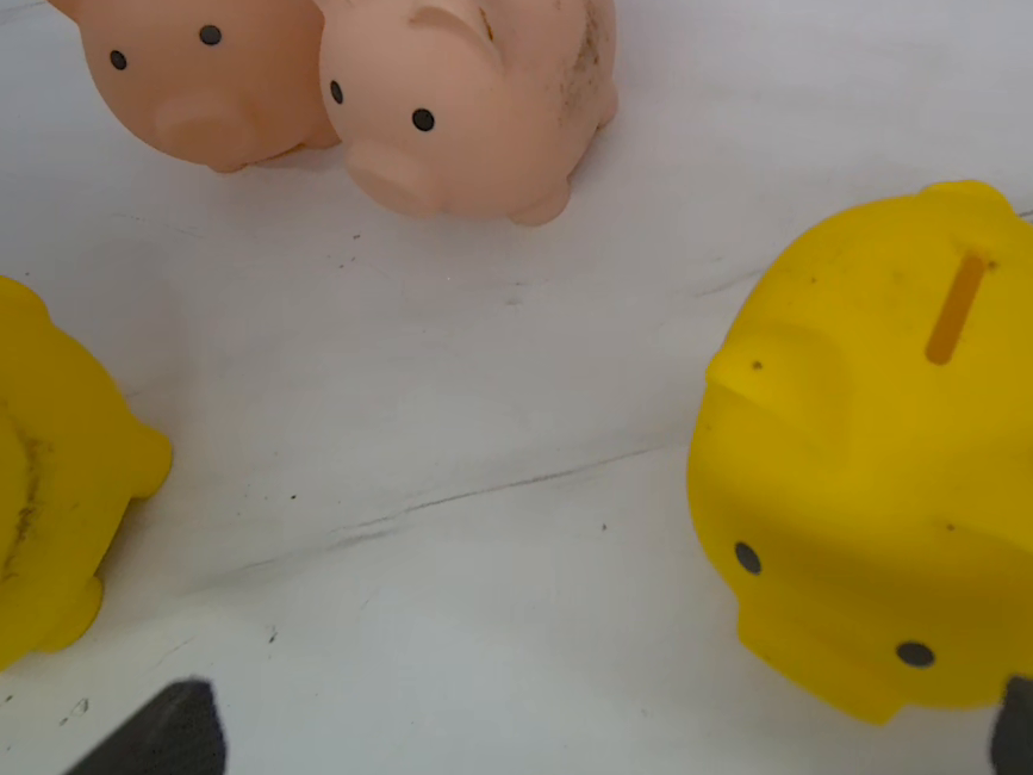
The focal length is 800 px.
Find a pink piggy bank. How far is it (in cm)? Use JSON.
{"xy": [472, 23], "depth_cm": 23.4}
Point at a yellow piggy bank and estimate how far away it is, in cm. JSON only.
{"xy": [916, 445], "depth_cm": 15.1}
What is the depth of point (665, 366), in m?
0.284
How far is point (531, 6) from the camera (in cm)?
26.1
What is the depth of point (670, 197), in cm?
31.9
